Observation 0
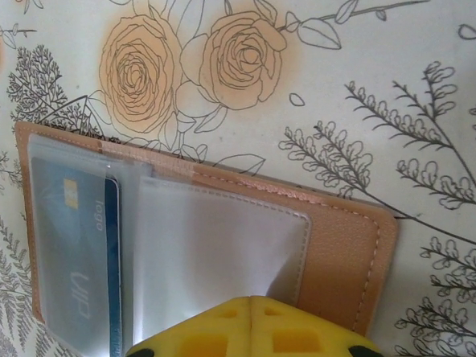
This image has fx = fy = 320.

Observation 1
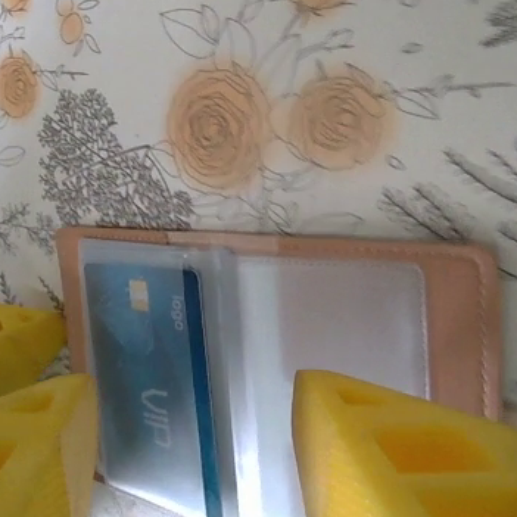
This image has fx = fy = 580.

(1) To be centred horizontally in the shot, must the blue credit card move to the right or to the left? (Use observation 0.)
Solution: right
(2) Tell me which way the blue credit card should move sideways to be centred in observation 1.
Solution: right
